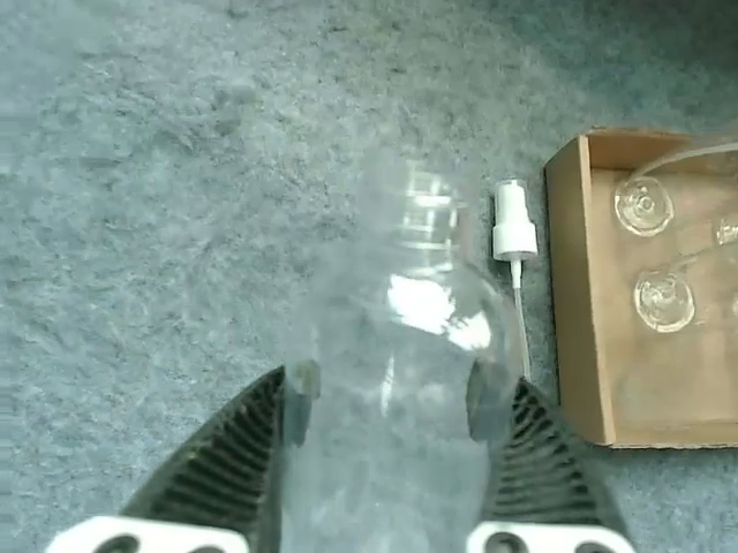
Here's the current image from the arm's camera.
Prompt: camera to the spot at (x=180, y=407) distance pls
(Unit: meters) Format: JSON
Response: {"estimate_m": 0.250}

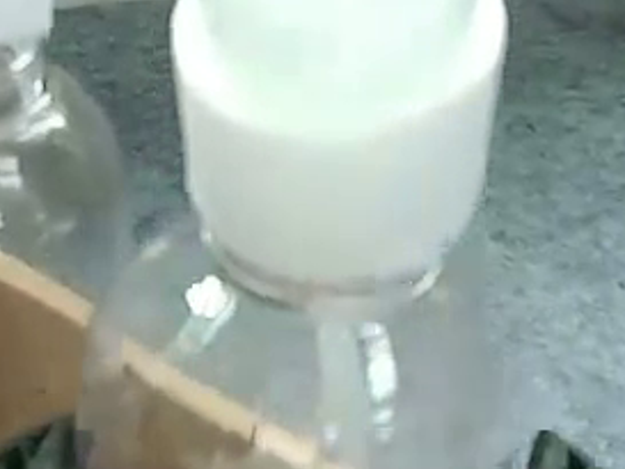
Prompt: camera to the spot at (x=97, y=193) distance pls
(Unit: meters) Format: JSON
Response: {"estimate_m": 0.121}

